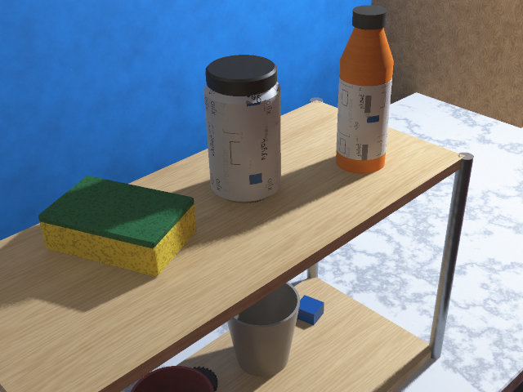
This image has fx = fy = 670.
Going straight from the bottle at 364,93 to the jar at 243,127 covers 0.12 meters.
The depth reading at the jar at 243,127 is 0.56 meters.
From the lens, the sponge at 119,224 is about 0.52 meters away.
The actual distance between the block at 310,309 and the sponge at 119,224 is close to 0.39 meters.
